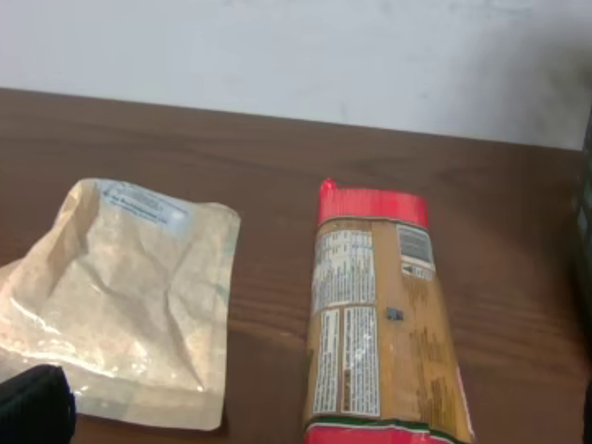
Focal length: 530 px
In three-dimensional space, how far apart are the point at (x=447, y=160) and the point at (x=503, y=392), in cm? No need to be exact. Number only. 30
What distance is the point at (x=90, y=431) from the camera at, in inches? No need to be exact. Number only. 11
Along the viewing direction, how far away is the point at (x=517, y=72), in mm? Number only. 551
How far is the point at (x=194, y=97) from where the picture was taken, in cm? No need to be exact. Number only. 64
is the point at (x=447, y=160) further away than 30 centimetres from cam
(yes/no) yes
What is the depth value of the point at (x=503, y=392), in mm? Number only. 302
